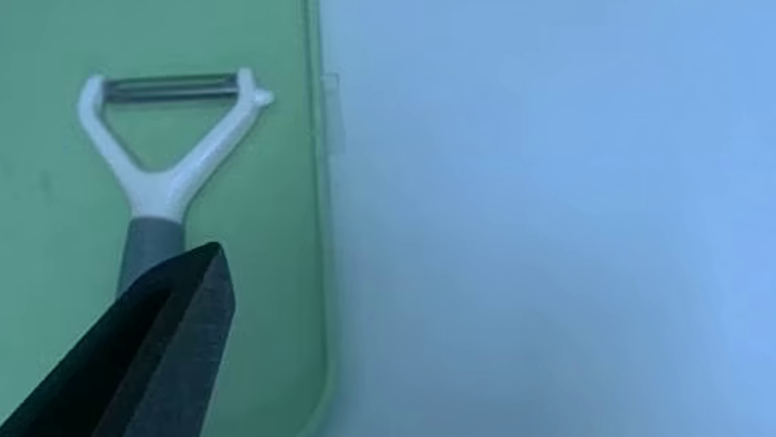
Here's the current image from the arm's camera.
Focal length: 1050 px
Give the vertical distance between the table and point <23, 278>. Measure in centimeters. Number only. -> 0.0
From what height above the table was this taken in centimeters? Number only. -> 33.8
